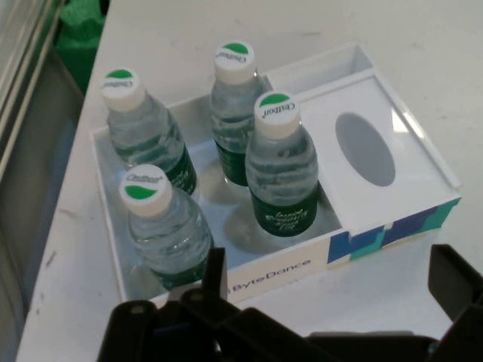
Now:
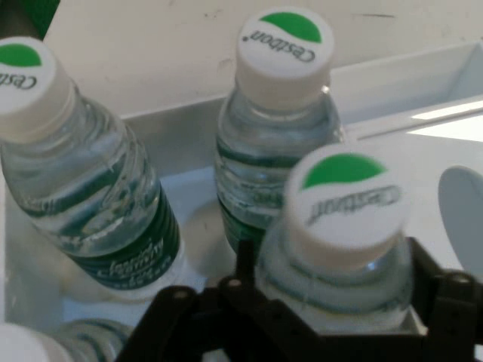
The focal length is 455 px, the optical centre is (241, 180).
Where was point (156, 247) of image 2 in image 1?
[185, 175]
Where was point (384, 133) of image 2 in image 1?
[305, 101]
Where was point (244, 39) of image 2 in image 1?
[216, 56]
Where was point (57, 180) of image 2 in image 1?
[138, 131]
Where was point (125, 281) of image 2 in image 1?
hidden
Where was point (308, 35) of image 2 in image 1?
[242, 51]
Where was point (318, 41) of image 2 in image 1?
[247, 53]
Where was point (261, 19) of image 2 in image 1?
[222, 47]
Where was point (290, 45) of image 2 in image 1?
[236, 56]
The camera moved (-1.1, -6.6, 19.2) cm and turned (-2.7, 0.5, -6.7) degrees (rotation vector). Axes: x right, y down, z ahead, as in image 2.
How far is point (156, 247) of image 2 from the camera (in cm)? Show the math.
Match in image 1: (185, 175)
Lens distortion: small
Corrected for the turn = (185, 175) rotated by (2.7, -0.5, 6.7) degrees = (183, 147)
Shift in y = 147 - 247 = -100 px
Pixels from centre = 147 - 180 = -33 px
Depth = (focal length * move down - pixels from centre * move ahead) / shift = (455 * (-6.6) - (-33) * 19.2) / (-100) = (-3003 - (-633.6)) / (-100) = -2369.4 / (-100) = 23.7 cm
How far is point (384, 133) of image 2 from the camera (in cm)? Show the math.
Match in image 1: (305, 101)
Lens distortion: small
Corrected for the turn = (305, 101) rotated by (2.7, -0.5, 6.7) degrees = (312, 87)
Shift in x = 312 - 384 = -72 px
Pixels from centre = 312 - 241 = 71 px
Depth = (focal length * move right - pixels from centre * move ahead) / shift = (455 * (-1.1) - 71 * 19.2) / (-72) = (-500.5 - 1363.2) / (-72) = -1863.7 / (-72) = 25.9 cm
